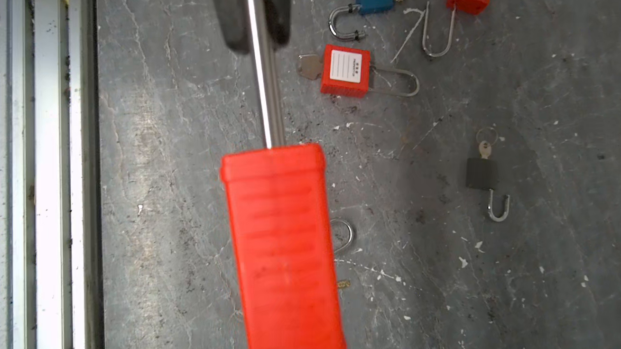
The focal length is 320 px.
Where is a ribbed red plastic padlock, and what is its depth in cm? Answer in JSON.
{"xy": [274, 180], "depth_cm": 6.1}
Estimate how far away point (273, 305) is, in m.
0.06
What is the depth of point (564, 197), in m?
0.35
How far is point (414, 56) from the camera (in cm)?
34.2
